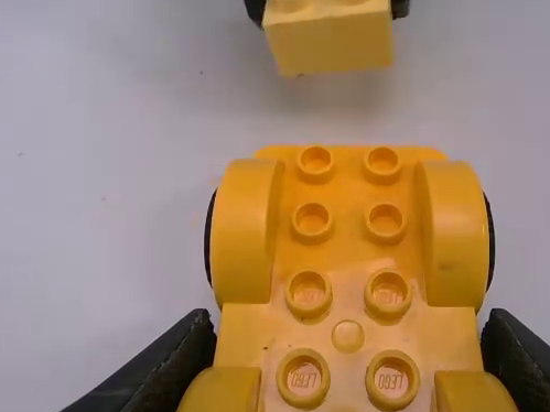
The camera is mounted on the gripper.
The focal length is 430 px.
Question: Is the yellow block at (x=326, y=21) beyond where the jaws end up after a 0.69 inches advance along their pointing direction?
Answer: Yes

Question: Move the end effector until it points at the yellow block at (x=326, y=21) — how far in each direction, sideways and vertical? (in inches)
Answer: Left 0.1 inches / up 2.4 inches

